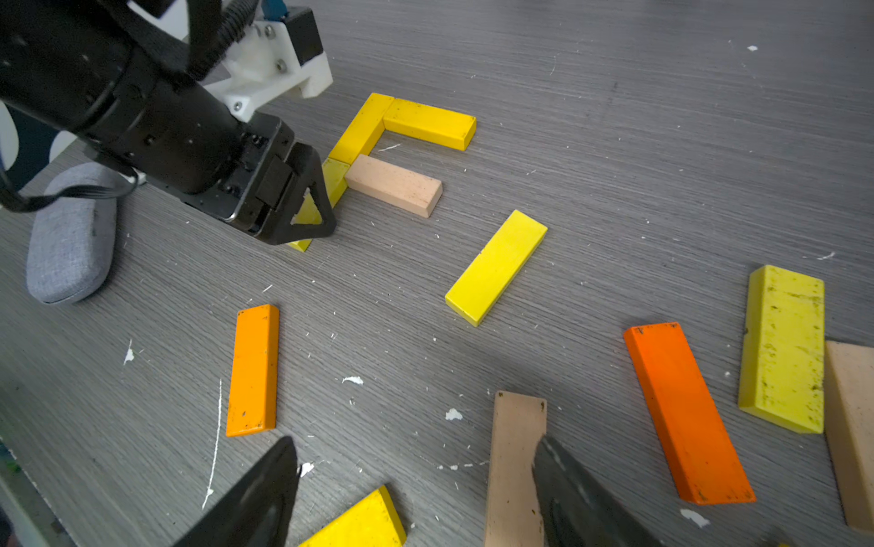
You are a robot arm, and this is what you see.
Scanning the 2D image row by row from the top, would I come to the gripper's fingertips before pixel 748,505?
Yep.
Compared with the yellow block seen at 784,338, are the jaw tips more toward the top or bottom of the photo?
The jaw tips are nearer the bottom of the photo than the yellow block seen at 784,338.
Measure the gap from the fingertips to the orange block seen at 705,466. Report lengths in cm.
It's 16.8 centimetres.
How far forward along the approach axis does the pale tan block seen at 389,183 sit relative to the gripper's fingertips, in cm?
I'd say 21.9 centimetres.
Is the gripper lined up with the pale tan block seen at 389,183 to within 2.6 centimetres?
Nope
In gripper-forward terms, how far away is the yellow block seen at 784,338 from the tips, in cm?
That'd be 8.2 centimetres.
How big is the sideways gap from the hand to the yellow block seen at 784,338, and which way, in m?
About 0.209 metres to the right, I think.
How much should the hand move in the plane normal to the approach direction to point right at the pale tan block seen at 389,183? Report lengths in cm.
It's 3.2 centimetres to the left and 3.4 centimetres up in the gripper's frame.
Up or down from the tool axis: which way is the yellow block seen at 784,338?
To aim directly at the yellow block seen at 784,338, the end effector must shift, in its own frame, down.
